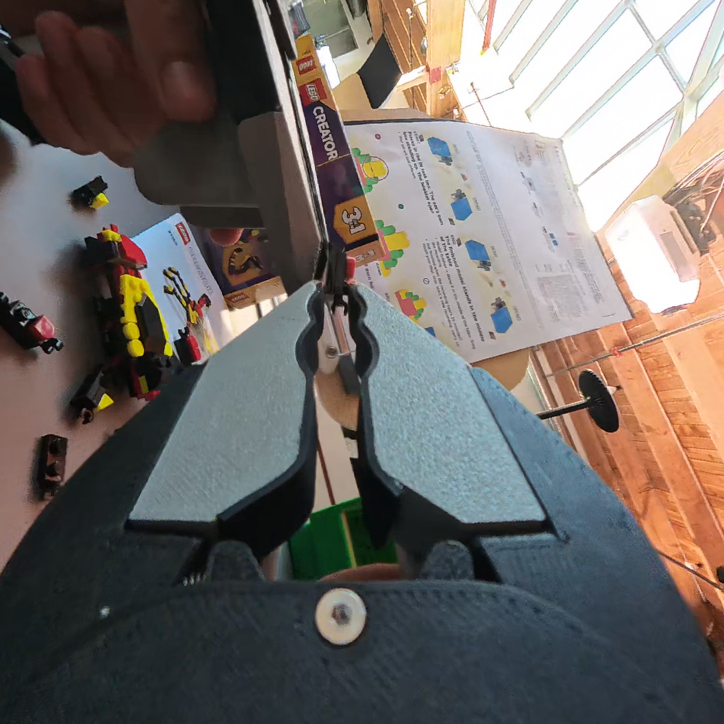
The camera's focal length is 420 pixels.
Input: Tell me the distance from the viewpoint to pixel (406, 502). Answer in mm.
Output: ~71mm
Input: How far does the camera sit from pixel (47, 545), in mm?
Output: ~61mm
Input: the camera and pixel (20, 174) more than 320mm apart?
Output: no
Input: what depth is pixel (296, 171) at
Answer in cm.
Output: ~13.1cm
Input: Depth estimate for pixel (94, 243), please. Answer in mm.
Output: ~188mm
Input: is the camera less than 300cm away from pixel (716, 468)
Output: no
